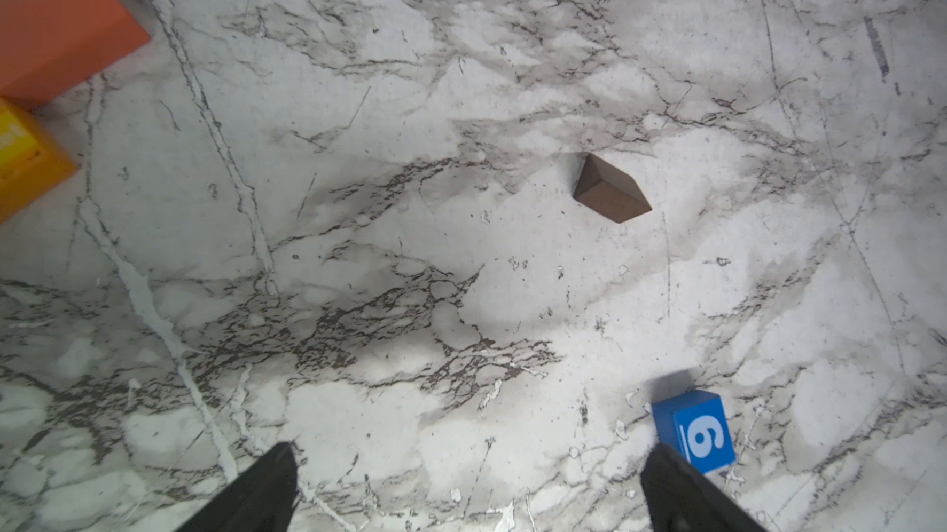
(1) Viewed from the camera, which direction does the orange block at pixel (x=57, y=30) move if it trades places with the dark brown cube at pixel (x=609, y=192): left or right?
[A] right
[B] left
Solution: [A]
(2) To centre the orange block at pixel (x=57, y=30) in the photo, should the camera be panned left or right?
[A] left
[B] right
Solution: [A]
